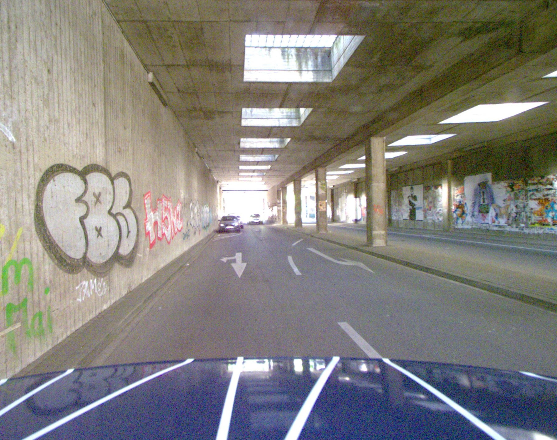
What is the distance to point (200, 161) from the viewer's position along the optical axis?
15812 millimetres

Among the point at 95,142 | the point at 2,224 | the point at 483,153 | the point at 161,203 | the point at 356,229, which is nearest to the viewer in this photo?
the point at 2,224

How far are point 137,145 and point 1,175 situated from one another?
366cm

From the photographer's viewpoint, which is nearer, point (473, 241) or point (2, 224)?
point (2, 224)

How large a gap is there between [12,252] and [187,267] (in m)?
6.59

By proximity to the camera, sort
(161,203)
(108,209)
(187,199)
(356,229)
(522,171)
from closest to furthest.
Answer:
(108,209), (161,203), (187,199), (522,171), (356,229)

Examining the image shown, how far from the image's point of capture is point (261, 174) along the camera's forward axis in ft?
85.6

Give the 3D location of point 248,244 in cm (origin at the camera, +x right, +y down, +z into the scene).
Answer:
(-170, 127, 1455)

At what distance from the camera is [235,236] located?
1941 cm

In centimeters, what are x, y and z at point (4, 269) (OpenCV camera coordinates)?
(-250, 46, 224)

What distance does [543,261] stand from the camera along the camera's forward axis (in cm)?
970

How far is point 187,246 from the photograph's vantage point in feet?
37.1

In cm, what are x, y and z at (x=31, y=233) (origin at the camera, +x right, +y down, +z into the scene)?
(-256, 14, 258)

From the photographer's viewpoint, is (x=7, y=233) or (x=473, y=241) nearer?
(x=7, y=233)

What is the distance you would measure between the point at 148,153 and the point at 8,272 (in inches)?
185

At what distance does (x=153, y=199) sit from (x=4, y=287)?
4.67m

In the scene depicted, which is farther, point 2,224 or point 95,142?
point 95,142

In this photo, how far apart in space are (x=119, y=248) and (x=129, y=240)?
506mm

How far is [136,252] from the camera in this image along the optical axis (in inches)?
219

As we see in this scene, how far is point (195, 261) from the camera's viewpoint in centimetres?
988

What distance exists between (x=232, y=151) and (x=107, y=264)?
11527 mm

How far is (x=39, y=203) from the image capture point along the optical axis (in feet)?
8.86

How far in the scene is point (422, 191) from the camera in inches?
874
